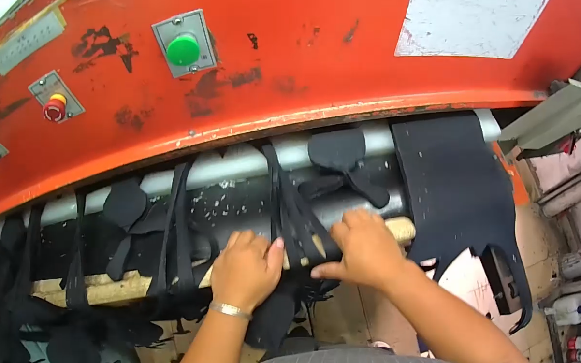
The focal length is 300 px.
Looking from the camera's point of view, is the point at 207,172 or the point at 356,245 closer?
the point at 356,245

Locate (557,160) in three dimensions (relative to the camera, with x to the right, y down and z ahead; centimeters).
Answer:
(154.0, -16.3, 121.2)

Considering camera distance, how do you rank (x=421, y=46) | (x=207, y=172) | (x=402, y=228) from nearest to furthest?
1. (x=421, y=46)
2. (x=402, y=228)
3. (x=207, y=172)

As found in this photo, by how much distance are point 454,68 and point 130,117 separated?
520 mm

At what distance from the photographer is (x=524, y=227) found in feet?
4.854

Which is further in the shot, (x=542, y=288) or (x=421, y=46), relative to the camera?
(x=542, y=288)

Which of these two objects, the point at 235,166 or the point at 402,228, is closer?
the point at 402,228

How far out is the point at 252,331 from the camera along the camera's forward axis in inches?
14.69

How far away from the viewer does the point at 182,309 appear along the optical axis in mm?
461

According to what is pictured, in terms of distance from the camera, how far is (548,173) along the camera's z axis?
131.9cm

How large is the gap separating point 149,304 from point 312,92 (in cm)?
43.2

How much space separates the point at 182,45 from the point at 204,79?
8.4 cm

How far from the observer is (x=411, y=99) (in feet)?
1.522

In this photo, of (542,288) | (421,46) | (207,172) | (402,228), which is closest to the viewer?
(421,46)

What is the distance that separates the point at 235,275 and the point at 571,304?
6.265 ft

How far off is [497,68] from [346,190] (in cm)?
36.6

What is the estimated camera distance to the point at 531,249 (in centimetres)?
138.7

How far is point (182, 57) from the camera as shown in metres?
0.309

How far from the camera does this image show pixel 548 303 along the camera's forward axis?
1.183 metres

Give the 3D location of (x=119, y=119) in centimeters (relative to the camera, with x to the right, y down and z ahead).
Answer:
(-26.4, -9.7, 39.2)

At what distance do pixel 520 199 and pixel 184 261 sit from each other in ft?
6.392

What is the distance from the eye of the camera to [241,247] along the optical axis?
0.406 meters

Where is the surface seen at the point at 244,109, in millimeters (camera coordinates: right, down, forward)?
(-73, -111, 450)
